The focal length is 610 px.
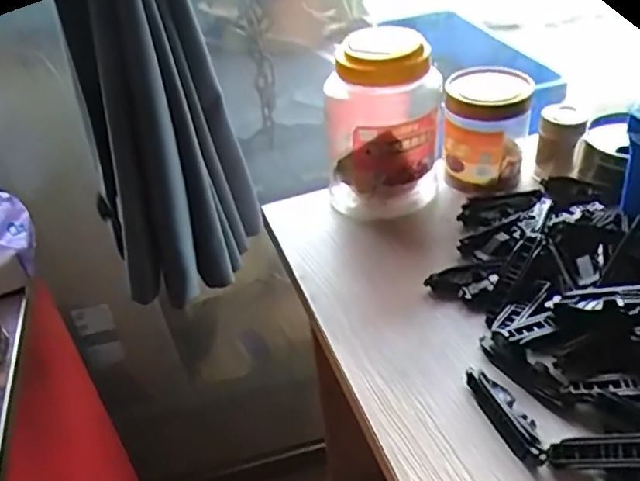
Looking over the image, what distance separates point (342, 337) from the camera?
489 millimetres

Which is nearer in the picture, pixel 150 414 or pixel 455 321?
pixel 455 321

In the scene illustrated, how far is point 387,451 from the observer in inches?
16.09

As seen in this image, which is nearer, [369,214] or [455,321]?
[455,321]

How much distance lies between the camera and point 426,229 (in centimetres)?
59.1

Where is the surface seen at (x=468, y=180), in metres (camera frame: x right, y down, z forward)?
(0.155, -0.063, 0.635)

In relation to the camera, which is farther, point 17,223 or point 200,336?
point 200,336

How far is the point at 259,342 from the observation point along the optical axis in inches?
53.27

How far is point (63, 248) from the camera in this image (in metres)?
0.97

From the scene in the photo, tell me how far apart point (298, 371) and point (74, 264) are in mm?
556

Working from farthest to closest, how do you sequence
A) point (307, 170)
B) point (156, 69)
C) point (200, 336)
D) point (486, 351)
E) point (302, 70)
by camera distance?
1. point (200, 336)
2. point (307, 170)
3. point (302, 70)
4. point (156, 69)
5. point (486, 351)

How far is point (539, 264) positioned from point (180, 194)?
37.8 cm

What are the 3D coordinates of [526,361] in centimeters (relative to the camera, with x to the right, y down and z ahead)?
(15.0, 8.8, 44.2)

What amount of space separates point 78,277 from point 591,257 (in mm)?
846

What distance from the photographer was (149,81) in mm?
583

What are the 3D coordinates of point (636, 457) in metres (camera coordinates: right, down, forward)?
(0.186, 0.127, 0.357)

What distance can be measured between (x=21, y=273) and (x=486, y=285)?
488 millimetres

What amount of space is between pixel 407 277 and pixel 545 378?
161mm

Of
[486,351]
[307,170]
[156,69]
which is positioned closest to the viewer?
[486,351]

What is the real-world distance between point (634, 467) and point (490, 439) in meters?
0.09

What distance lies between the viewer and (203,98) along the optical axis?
26.30 inches

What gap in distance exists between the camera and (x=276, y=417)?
4.470ft

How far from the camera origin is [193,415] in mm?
1354
